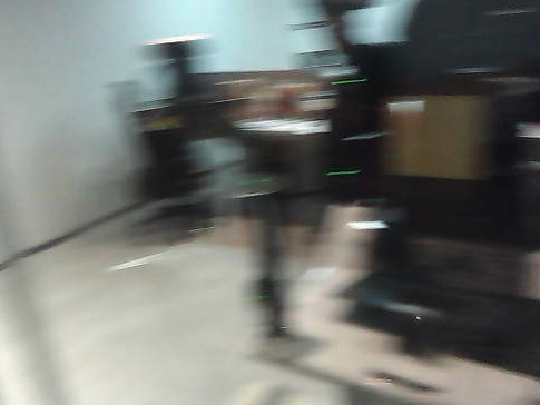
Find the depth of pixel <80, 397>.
Roughly 108 cm.
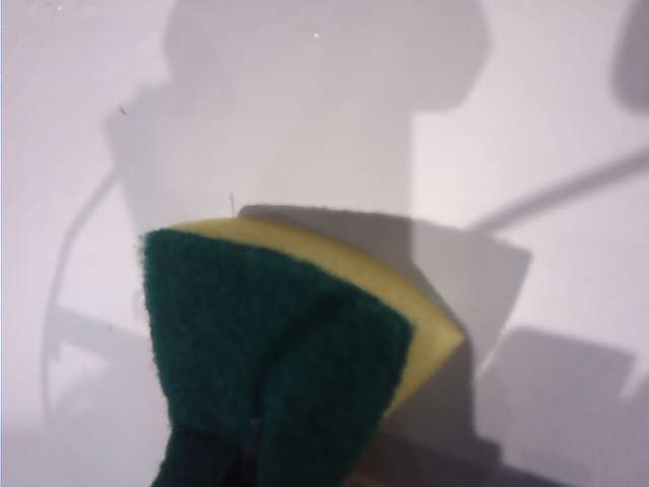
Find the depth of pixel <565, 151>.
Roughly 9 cm.
